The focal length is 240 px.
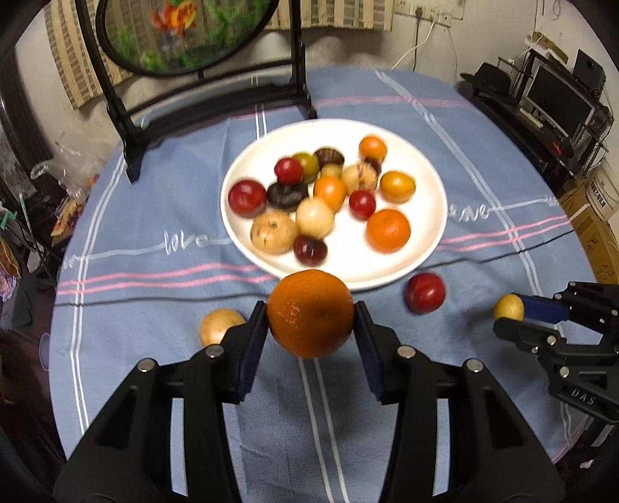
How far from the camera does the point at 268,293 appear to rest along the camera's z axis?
223 millimetres

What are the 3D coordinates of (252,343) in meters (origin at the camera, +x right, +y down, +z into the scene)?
(-0.022, 0.038, 0.085)

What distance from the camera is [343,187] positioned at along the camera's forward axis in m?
0.245

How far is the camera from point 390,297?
0.709ft

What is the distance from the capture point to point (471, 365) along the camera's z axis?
6.1 cm

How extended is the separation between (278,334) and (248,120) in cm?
40.3

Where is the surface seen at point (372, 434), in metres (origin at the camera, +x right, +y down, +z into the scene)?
(0.054, 0.162, 0.150)

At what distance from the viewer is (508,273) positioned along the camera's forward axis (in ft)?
0.700

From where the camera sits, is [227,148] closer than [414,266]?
No

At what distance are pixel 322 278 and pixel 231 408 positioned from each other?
0.155m

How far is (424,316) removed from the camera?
0.205m

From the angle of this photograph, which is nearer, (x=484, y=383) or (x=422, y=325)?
(x=484, y=383)

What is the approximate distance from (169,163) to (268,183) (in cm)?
20.2

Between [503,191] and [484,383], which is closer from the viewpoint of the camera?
[484,383]

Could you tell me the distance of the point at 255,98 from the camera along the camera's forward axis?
36.8cm

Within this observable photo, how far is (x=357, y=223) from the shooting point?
0.253m

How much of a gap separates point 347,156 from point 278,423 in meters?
0.321

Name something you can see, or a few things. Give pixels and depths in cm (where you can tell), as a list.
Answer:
- white plate (433, 216): 23.5 cm
- blue tablecloth (154, 309): 20.8 cm
- tan fruit (221, 326)
